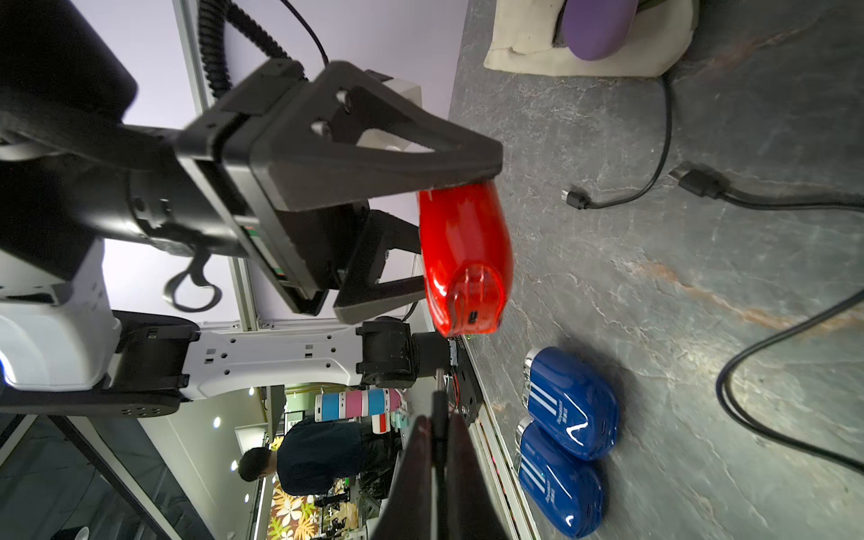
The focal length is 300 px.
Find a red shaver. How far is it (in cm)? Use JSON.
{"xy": [463, 227], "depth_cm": 9.8}
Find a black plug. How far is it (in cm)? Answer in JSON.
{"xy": [694, 181], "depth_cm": 14.8}
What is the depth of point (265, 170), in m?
0.087
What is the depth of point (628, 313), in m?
0.189
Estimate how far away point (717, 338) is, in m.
0.143
